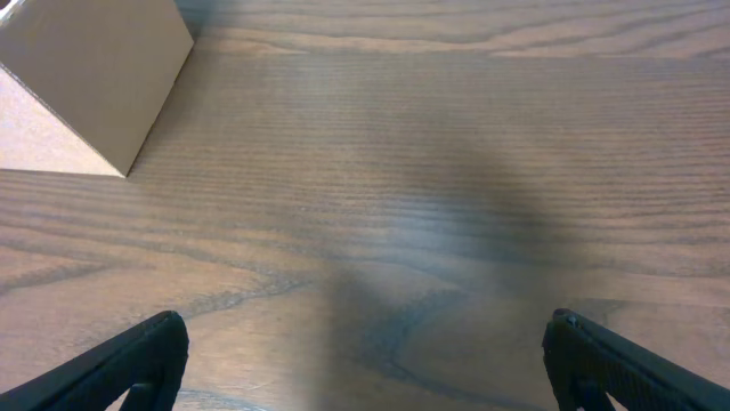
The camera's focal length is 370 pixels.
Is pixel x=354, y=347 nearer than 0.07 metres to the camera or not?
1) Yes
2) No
2
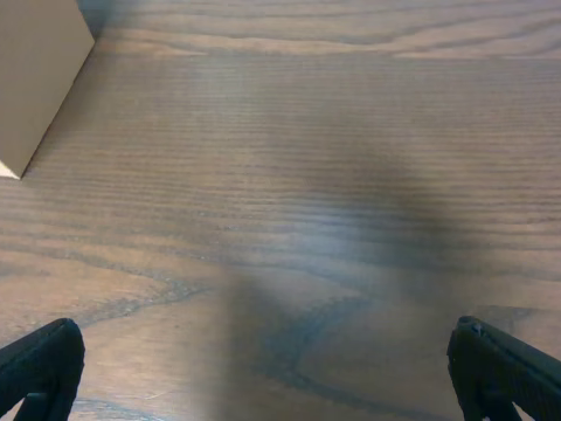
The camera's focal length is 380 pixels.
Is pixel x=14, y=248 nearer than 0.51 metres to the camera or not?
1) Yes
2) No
1
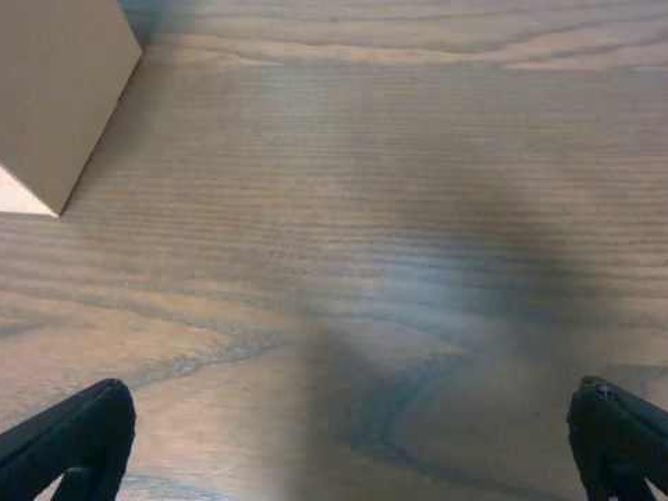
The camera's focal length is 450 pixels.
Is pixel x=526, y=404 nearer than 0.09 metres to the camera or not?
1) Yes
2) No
2
